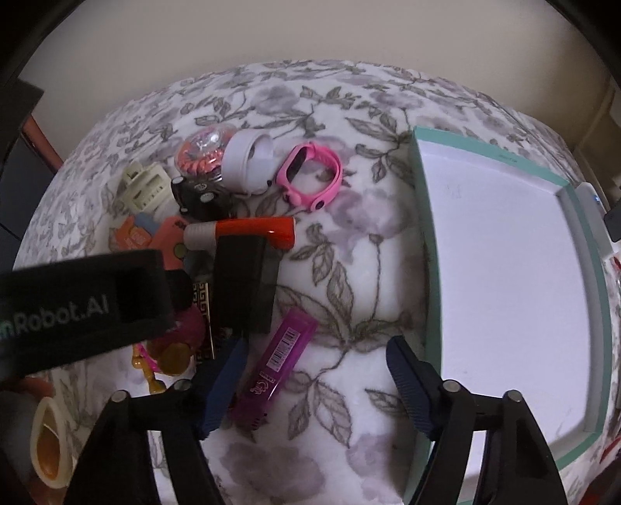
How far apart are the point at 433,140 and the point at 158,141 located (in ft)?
1.126

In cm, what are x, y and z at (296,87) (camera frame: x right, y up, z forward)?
(-2.5, 25.0, 24.9)

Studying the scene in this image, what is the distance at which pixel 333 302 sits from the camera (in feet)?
0.493

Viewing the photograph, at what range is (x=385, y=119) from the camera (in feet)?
0.702

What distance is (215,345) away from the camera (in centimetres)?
12.2

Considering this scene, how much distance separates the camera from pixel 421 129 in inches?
6.57

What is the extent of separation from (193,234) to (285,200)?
77mm

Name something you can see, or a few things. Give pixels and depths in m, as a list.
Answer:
- purple case [278, 361]: 0.129 m
- black box [244, 287]: 0.117 m
- empty teal-rimmed tray [511, 278]: 0.141 m

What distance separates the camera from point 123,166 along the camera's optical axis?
24.1 cm

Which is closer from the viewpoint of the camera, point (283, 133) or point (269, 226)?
point (269, 226)

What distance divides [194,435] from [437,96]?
0.413 meters

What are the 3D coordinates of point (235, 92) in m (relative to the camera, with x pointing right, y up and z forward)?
(-0.121, 0.276, 0.272)

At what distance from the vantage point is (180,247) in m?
0.148

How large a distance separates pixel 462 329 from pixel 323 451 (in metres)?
0.118

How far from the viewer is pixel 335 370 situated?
13.5 centimetres

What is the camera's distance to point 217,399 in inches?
2.81

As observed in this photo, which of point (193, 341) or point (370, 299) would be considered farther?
point (370, 299)

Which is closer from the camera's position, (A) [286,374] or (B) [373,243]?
(A) [286,374]
